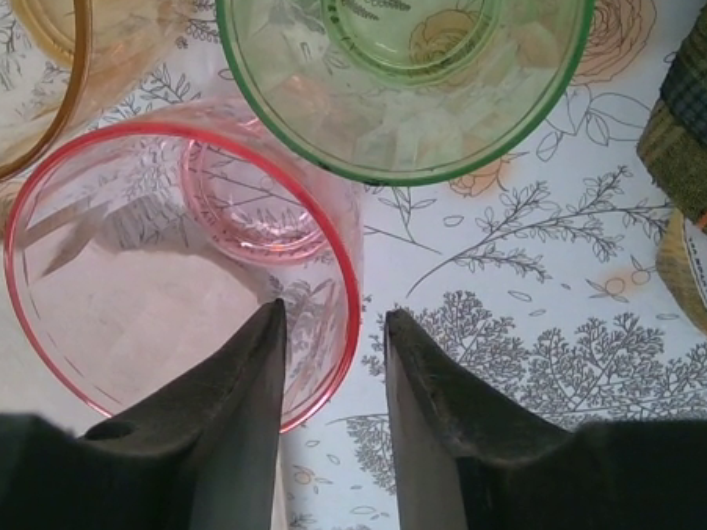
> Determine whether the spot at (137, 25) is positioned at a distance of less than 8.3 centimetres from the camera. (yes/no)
No
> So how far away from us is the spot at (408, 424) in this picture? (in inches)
3.7 inches
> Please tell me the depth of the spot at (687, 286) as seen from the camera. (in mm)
195 millimetres
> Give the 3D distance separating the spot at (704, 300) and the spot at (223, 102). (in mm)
167 millimetres
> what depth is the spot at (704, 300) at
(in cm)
18.9 centimetres
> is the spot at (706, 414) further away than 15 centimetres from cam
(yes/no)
Yes
